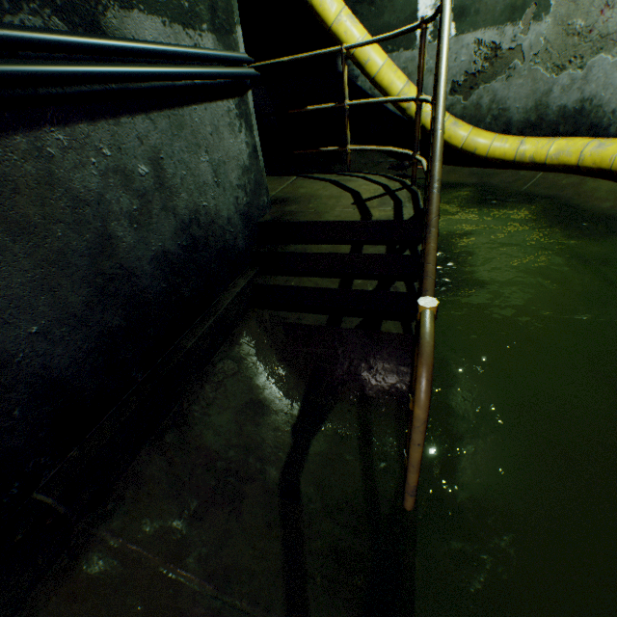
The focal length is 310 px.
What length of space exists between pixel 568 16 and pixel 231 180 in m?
5.38

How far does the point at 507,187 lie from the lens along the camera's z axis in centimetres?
500

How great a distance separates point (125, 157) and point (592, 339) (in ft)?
11.2

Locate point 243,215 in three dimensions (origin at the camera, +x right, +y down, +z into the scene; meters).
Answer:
(-0.53, -0.76, 2.53)

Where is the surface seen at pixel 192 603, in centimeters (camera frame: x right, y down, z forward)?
(-47, 119, 124)

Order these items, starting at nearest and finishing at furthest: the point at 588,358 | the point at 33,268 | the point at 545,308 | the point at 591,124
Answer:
the point at 33,268, the point at 588,358, the point at 545,308, the point at 591,124

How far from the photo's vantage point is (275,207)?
10.0 ft

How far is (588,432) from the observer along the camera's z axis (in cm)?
186

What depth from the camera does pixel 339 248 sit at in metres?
2.49

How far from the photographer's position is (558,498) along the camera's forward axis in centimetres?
160

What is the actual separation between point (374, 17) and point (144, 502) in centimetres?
743

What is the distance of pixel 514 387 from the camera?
2.18 metres

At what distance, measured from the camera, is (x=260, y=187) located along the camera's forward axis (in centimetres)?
277

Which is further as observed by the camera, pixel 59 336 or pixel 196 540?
pixel 196 540

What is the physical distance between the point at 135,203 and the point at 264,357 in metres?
1.23

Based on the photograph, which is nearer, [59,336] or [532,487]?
[59,336]

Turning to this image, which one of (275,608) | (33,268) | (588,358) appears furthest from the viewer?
(588,358)

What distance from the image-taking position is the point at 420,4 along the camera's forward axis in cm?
507

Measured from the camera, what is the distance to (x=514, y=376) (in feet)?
7.41

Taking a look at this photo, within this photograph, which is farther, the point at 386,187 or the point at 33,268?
the point at 386,187

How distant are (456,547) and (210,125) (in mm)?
2791

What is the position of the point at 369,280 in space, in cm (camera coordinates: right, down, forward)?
(47, -22, 235)

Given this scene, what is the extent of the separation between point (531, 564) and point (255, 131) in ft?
10.7
